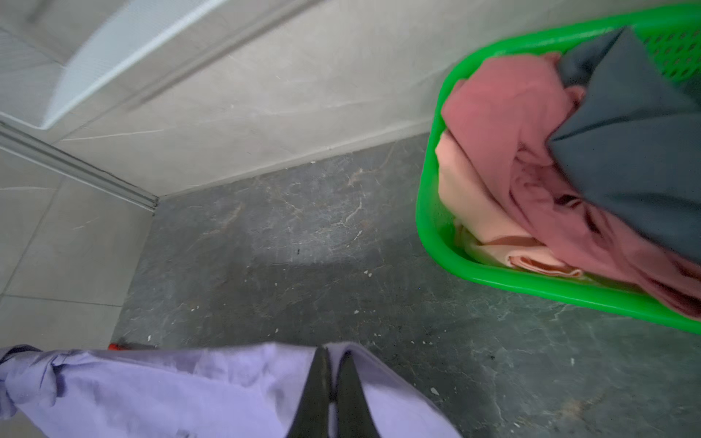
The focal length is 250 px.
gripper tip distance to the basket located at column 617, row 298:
0.214 m
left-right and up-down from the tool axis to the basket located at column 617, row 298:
0.200 m right, 0.037 m down
